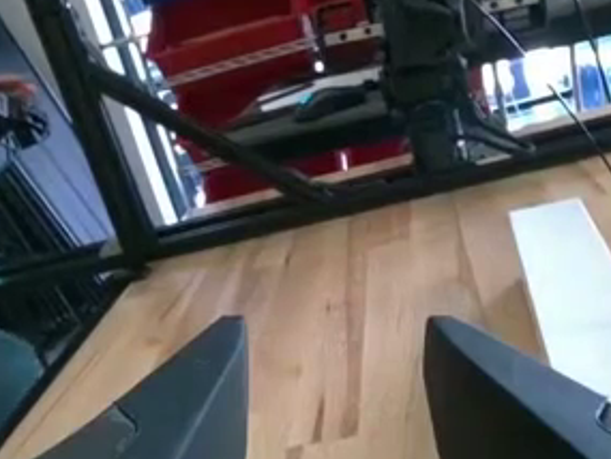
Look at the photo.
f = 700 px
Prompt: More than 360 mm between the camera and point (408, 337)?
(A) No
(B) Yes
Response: (B)

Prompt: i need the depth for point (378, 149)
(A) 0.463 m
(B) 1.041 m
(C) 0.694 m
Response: (B)

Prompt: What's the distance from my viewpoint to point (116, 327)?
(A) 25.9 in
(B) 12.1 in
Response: (A)

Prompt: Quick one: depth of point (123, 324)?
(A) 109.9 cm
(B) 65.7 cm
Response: (B)

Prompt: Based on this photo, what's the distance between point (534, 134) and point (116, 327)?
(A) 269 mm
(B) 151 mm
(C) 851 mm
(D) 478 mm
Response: (D)

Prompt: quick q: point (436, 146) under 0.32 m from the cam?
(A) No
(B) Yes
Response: (A)

